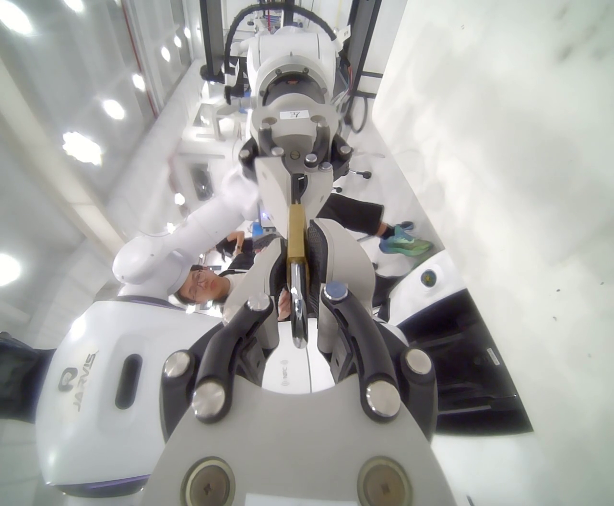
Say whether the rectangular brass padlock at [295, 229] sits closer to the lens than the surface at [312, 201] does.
yes
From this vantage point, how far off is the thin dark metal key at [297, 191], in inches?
5.8 in from the camera.
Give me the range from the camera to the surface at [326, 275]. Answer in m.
Maybe 0.098 m.
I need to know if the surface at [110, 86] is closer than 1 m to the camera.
no
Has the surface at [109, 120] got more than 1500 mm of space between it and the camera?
yes
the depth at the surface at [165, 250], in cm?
48.6 cm.
